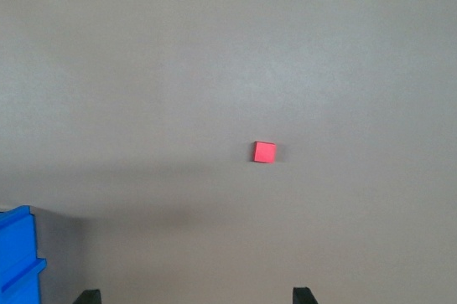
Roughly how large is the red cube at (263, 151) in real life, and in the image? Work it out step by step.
Actual size: about 4.0 cm
Edges: (254, 151), (275, 153)
Apparent size = sqrt((275 - 254)^2 + (153 - 151)^2) = 21 px
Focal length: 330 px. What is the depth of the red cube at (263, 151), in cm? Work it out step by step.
Depth = focal length * actual size / apparent size = 330 * 4.0 / 21 = 62.9 cm
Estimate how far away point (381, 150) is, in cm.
62.2
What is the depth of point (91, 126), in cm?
63.3
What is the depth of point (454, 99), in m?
0.599
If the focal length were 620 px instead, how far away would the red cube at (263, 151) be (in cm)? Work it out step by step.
Depth = focal length * actual size / apparent size = 620 * 4.0 / 21 = 118.1 cm
